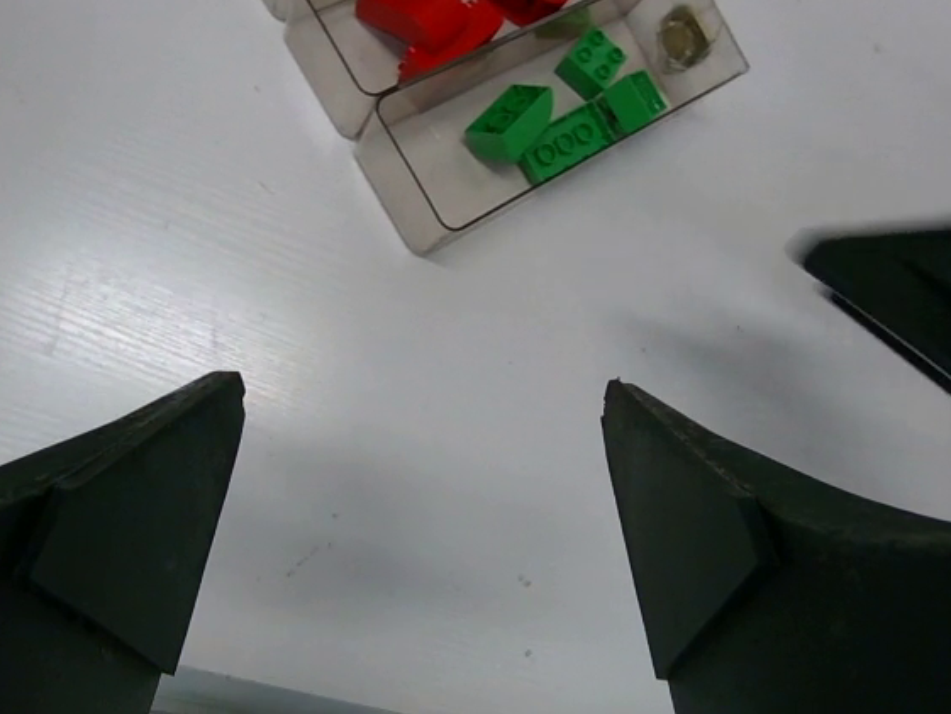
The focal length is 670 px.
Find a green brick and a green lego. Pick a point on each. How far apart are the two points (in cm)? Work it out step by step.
Green brick: pixel (578, 134), depth ≈ 41.6 cm
Green lego: pixel (504, 133), depth ≈ 37.6 cm
Gap across the image ≈ 5.1 cm
Depth gap = 41.6 - 37.6 = 4.0 cm
Straight-line distance = √(gap across the image² + depth gap²) = √(5.1² + 4.0²) = 6.5 cm
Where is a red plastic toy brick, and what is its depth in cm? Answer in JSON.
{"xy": [409, 5], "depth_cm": 36.0}
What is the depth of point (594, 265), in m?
0.425
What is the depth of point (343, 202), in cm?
37.9
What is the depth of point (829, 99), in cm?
51.0
